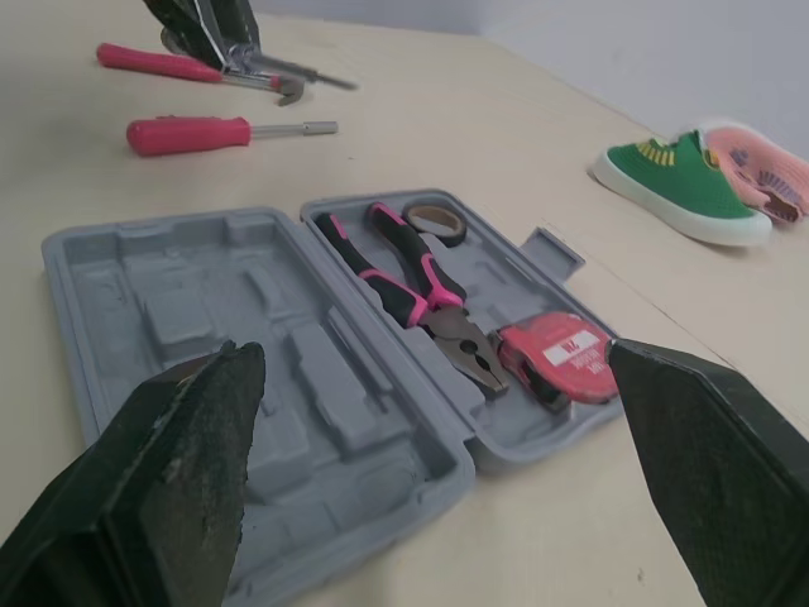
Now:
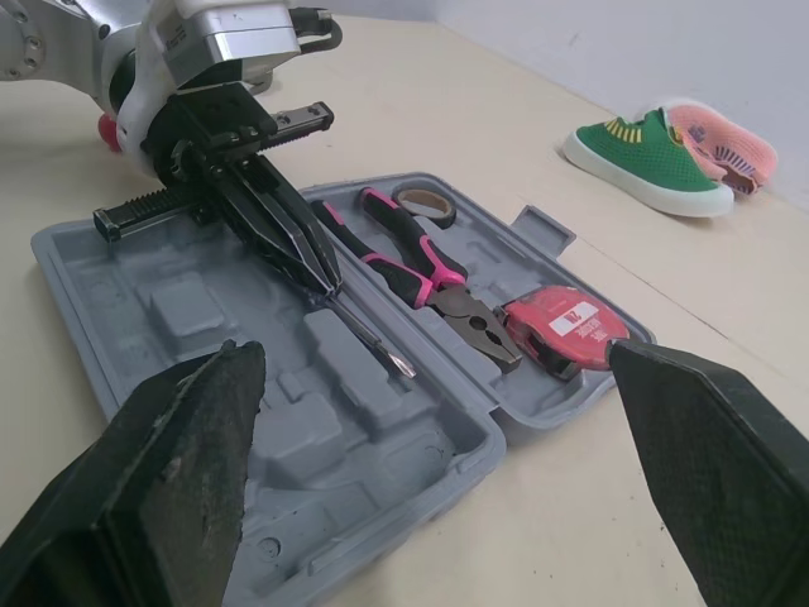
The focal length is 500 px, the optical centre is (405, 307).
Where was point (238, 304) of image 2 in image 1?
[231, 313]
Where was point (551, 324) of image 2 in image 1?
[546, 352]
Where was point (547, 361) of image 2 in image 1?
[538, 390]
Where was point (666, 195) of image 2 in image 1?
[698, 221]
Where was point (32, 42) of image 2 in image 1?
moved
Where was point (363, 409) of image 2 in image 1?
[335, 428]
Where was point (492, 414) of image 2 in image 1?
[466, 442]
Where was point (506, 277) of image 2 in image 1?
[507, 300]
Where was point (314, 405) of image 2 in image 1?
[284, 420]
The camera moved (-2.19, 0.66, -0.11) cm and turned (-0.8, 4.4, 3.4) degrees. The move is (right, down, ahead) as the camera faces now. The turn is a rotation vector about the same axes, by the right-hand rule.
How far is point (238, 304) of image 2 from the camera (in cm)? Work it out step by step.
Same point in image 1: (231, 313)
Lens distortion: small
With the camera's turn undone = (231, 313) rotated by (0.8, -4.4, -3.4) degrees = (187, 318)
Shift in x = 187 - 238 = -51 px
Pixels from centre = 187 - 405 = -218 px
Depth = (focal length * move right - pixels from centre * move ahead) / shift = (500 * (-2.19) - (-218) * (-0.11)) / (-51) = (-1095 - 23.98) / (-51) = -1118.98 / (-51) = 21.9 cm
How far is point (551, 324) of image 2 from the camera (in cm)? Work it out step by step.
Same point in image 1: (546, 352)
Lens distortion: small
With the camera's turn undone = (546, 352) rotated by (0.8, -4.4, -3.4) degrees = (507, 337)
Shift in x = 507 - 551 = -44 px
Pixels from centre = 507 - 405 = 102 px
Depth = (focal length * move right - pixels from centre * move ahead) / shift = (500 * (-2.19) - 102 * (-0.11)) / (-44) = (-1095 - (-11.22)) / (-44) = -1083.78 / (-44) = 24.6 cm
